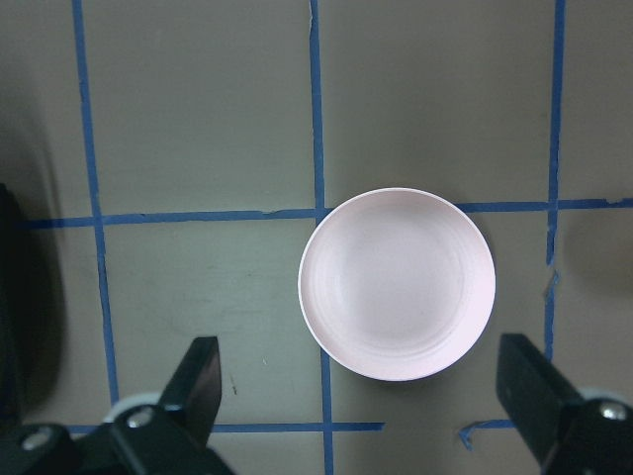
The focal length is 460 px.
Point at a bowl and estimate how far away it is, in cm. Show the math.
Location: (397, 269)
Edges: (298, 284), (495, 284)
Size in pixels = 495 - 298 = 197 px
True size ≈ 19.7 cm
Distance = focal length * true size / size in pixels = 460 * 19.7 / 197 = 46.0 cm
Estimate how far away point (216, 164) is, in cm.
48.5
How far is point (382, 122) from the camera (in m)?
0.473
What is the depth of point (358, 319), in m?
0.494
